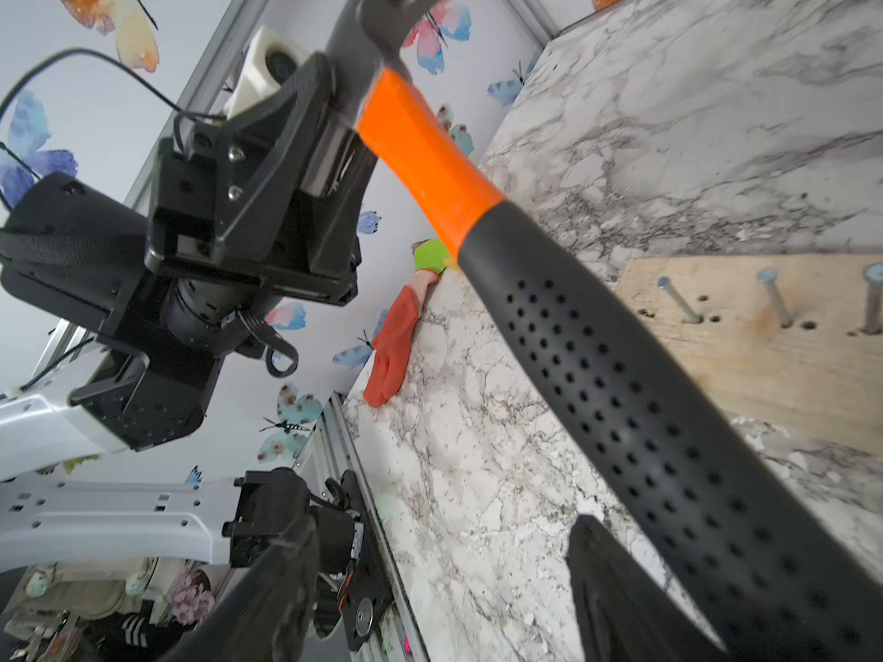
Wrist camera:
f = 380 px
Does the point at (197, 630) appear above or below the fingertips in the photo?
The point at (197, 630) appears below the fingertips in the photo.
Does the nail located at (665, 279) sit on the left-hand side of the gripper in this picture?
no
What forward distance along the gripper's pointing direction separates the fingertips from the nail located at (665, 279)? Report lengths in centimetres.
It's 13.3 centimetres.
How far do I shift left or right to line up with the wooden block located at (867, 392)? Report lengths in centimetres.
Estimate: 18.9 centimetres to the right.
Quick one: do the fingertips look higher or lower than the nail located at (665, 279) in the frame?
The fingertips are lower in the frame.
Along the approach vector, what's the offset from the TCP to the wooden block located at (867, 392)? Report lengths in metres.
Roughly 0.074 metres ahead of the tips.
